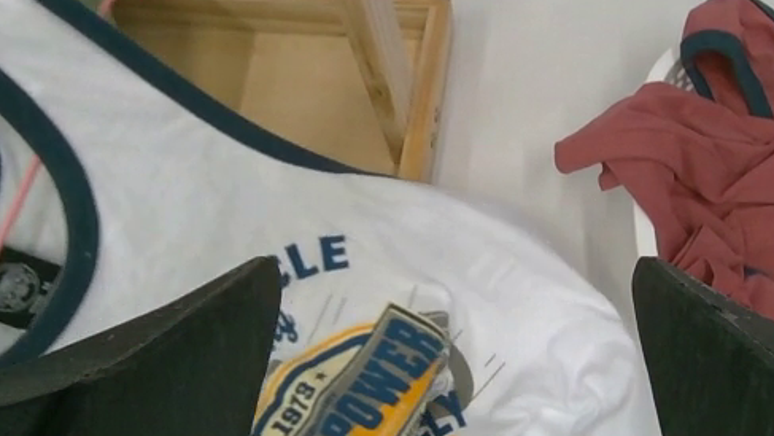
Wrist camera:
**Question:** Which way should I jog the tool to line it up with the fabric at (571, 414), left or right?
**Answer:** Right.

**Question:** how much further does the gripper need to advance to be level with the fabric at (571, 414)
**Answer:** Approx. 2.6 inches.

